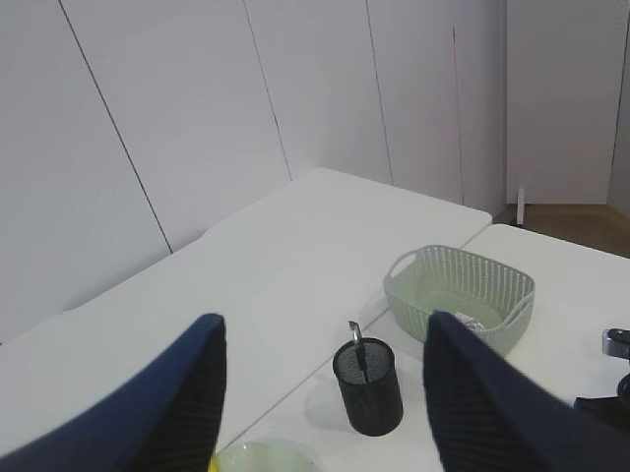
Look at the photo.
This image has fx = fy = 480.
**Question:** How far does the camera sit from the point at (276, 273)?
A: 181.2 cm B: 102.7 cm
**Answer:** B

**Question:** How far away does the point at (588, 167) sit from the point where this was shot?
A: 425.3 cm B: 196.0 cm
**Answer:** B

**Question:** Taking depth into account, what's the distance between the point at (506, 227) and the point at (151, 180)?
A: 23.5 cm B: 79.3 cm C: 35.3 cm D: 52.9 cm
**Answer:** B

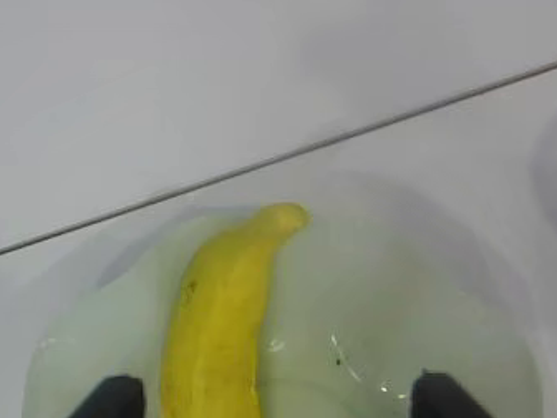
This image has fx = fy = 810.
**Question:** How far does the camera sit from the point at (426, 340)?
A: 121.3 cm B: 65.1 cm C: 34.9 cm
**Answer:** C

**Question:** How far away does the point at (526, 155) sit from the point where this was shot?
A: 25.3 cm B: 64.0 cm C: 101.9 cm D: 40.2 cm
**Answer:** D

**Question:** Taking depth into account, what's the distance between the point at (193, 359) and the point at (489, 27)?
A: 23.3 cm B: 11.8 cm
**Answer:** A

